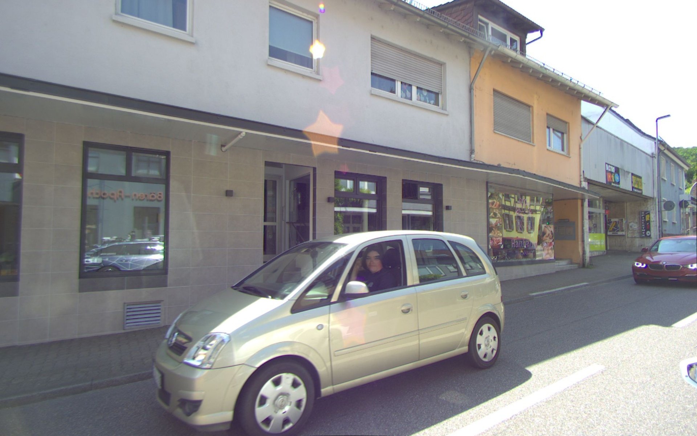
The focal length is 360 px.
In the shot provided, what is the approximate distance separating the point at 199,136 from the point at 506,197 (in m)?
13.7

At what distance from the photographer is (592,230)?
20.0 meters

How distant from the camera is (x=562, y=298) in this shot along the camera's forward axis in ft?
27.9

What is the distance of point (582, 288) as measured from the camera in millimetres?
10148

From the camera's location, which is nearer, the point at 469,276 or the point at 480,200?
the point at 469,276

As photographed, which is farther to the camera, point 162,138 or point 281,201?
point 281,201

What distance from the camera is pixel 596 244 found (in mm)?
20096

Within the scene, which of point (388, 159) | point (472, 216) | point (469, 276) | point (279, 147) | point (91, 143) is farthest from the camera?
point (472, 216)

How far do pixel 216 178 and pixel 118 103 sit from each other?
2.02 meters

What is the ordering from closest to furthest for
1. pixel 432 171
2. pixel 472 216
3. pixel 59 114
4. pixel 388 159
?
pixel 59 114
pixel 388 159
pixel 432 171
pixel 472 216

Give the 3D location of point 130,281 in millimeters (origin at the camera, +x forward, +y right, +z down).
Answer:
(5643, -3476, 921)

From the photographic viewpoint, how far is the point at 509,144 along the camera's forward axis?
38.2 ft

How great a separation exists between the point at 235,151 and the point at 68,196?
256 centimetres

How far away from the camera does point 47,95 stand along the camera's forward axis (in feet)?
13.7

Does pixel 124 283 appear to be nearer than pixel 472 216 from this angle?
Yes

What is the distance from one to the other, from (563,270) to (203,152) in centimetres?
1238

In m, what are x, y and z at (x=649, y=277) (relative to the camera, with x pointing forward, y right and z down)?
(11.86, 9.90, 1.79)

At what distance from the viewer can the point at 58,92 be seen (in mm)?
4256

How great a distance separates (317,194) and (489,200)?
589 cm

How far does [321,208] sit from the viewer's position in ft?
24.7

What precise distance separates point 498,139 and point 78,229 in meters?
10.8

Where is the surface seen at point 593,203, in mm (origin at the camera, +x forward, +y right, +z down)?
(20763, 14097, -972)

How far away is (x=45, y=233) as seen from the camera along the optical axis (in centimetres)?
509
